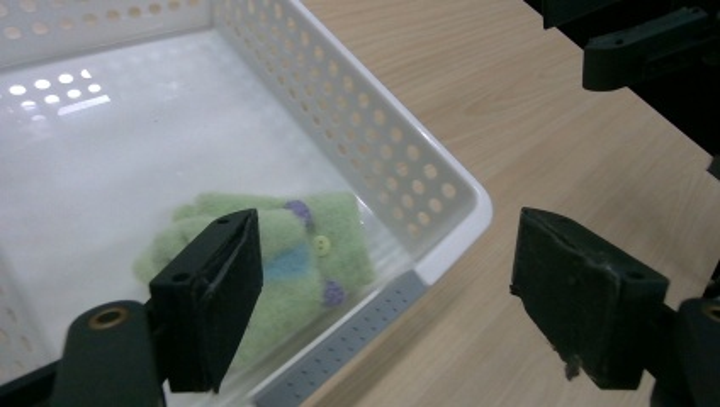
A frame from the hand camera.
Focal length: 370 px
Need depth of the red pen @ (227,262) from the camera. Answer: can't see any red pen
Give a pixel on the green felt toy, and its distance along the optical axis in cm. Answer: (289,246), 18.5 centimeters
